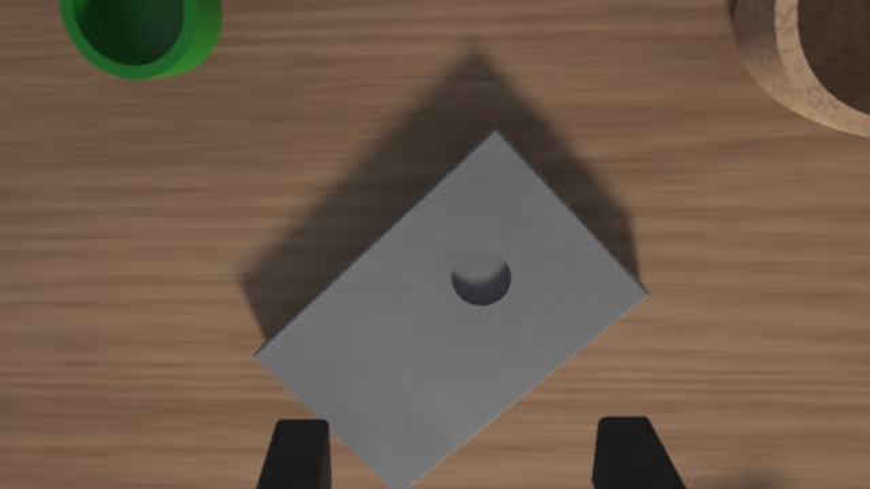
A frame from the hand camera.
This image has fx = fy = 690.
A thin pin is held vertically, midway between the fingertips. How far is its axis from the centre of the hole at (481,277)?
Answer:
1.6 centimetres.
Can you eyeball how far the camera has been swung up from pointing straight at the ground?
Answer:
15 deg.
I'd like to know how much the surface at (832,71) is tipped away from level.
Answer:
0 deg.
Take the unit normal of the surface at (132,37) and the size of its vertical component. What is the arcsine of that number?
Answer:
90 deg.
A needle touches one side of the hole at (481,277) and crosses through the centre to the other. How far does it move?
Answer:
1.6 centimetres.
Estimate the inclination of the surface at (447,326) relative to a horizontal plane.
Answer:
0 deg.
